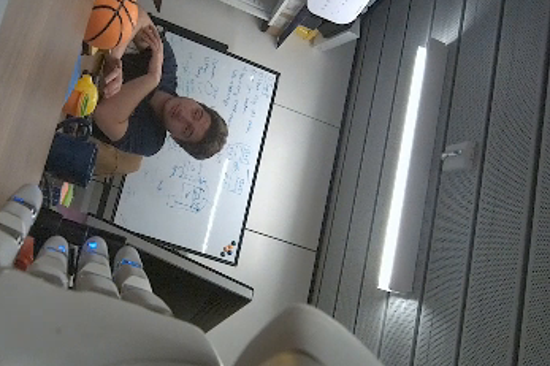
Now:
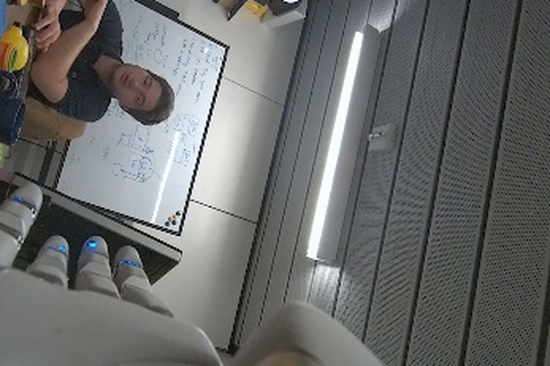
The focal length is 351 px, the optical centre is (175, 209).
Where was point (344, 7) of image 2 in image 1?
[402, 22]
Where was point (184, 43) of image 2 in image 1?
[234, 73]
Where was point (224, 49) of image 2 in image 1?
[274, 76]
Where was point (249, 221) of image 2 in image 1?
[309, 249]
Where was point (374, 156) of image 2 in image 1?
[451, 176]
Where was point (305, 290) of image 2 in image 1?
[377, 325]
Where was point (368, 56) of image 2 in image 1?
[435, 70]
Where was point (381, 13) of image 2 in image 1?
[446, 25]
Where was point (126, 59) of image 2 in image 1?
[179, 93]
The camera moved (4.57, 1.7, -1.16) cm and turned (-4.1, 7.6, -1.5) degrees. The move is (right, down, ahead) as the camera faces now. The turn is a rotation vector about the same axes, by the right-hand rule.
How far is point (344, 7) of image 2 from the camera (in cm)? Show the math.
In image 1: (402, 22)
Lens distortion: small, but non-square pixels can throw off triangulation
Depth by eye ≈ 228.3 cm
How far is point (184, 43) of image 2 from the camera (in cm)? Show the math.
In image 1: (234, 73)
Lens distortion: small, but non-square pixels can throw off triangulation
Depth by eye ≈ 216.9 cm
